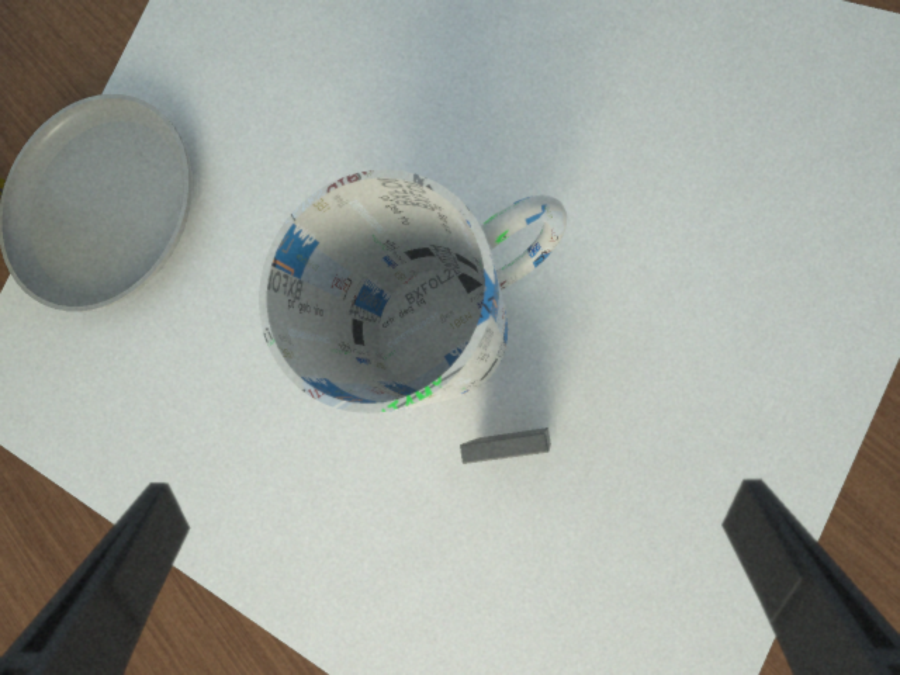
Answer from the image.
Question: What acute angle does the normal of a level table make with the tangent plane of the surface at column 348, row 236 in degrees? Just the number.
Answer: 3

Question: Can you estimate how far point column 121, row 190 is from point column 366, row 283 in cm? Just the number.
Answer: 20.6

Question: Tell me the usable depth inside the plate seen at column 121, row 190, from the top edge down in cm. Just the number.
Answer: 1.1

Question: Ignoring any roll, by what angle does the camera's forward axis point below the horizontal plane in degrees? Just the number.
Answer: 76

